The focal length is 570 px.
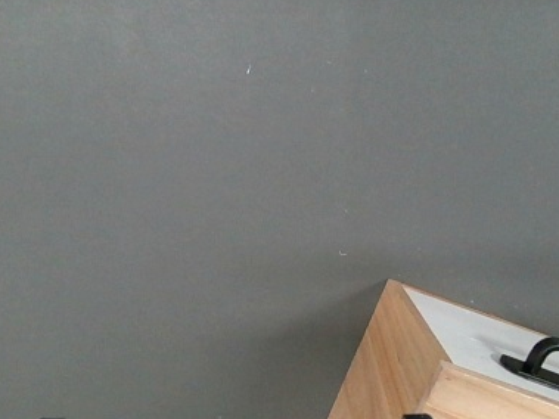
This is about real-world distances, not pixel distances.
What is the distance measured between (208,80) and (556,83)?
0.338 meters

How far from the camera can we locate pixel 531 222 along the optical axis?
586 mm

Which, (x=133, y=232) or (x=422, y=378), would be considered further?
(x=133, y=232)

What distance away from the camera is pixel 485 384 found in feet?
1.271

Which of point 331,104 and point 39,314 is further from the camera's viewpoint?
point 39,314

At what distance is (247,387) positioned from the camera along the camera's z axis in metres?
0.618

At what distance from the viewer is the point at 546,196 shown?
58.1 centimetres

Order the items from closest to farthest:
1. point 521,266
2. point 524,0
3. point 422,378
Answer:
point 422,378 < point 524,0 < point 521,266

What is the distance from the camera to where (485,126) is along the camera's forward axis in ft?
1.867

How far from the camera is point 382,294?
0.598m

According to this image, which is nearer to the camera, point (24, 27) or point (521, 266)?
point (24, 27)

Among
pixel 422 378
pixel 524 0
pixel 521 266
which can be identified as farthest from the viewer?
pixel 521 266

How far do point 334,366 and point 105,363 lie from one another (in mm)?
249

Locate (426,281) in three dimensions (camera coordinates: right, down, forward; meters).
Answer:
(0.154, 0.075, 0.597)

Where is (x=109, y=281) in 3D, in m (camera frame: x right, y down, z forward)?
(-0.179, 0.076, 0.597)

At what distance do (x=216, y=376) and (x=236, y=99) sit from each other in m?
0.296

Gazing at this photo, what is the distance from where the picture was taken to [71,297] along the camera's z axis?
0.600 meters

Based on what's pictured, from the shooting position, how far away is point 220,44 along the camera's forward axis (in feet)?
1.823

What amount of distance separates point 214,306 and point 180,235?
0.274ft

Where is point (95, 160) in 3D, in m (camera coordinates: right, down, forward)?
(-0.185, -0.049, 0.575)

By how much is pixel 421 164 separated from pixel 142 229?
0.290 m

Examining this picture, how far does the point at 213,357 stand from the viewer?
61.2 cm

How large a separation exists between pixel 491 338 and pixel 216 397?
298 millimetres
